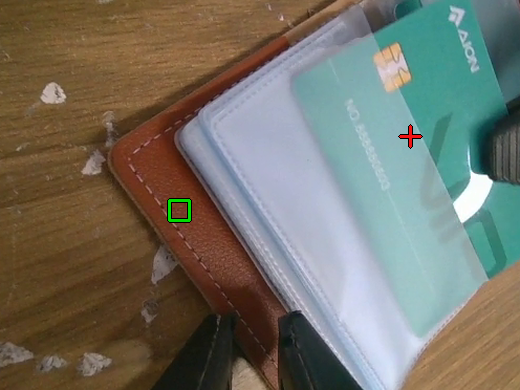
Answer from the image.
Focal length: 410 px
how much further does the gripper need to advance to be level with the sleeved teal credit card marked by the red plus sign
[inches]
1.4in
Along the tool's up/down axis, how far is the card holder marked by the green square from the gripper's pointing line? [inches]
up by 1.1in
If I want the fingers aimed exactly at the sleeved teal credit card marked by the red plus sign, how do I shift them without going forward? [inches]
right by 1.7in, up by 1.5in
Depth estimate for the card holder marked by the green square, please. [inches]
3.6in
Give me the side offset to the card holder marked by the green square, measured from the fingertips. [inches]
left by 0.7in
